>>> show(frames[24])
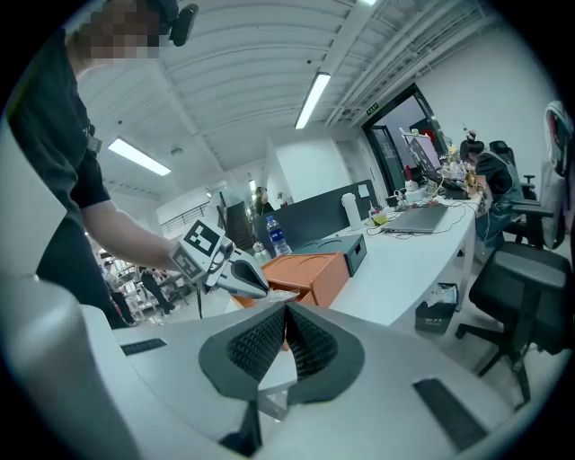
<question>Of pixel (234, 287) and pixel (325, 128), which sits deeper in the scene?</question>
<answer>Pixel (325, 128).</answer>
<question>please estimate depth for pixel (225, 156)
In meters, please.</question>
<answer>2.72 m.</answer>
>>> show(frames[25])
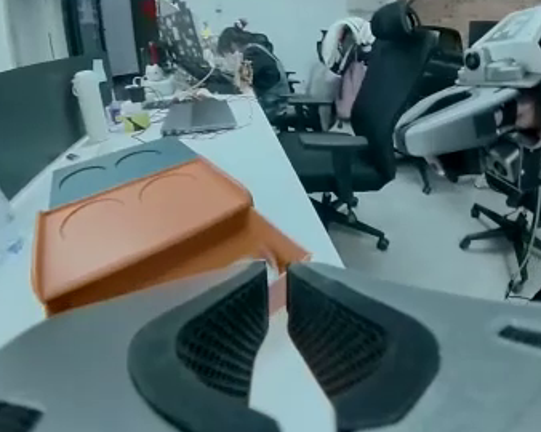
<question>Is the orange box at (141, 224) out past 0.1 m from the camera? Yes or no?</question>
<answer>Yes.</answer>
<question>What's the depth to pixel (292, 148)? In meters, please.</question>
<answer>1.08 m.</answer>
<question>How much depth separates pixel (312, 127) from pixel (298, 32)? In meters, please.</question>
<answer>1.42 m.</answer>
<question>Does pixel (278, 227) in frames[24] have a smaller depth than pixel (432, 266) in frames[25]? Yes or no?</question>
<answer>Yes.</answer>
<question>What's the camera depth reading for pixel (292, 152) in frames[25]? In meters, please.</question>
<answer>1.04 m.</answer>
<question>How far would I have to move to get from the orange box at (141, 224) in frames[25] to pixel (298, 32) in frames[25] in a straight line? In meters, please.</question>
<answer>3.67 m.</answer>
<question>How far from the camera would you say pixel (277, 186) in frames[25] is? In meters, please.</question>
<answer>0.43 m.</answer>
